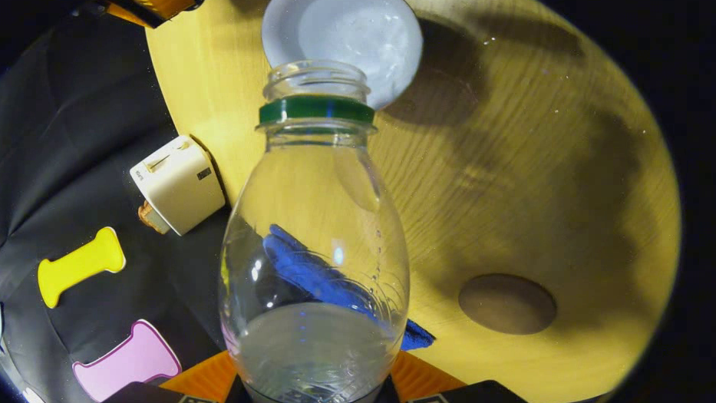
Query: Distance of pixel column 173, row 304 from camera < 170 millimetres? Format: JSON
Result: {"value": false}
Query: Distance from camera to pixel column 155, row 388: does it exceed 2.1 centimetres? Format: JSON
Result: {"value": true}
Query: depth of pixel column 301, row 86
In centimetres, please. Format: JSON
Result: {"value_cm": 6.9}
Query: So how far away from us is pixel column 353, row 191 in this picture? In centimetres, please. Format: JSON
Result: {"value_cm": 7.1}
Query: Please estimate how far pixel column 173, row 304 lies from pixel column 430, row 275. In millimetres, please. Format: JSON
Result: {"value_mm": 476}
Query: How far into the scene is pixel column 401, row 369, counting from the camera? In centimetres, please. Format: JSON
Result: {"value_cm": 8.6}
